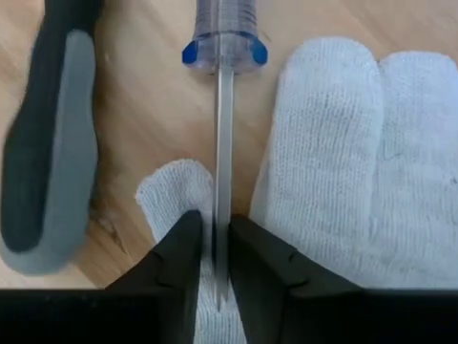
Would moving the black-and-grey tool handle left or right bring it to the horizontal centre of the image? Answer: Right.
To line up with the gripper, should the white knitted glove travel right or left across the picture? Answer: Left.
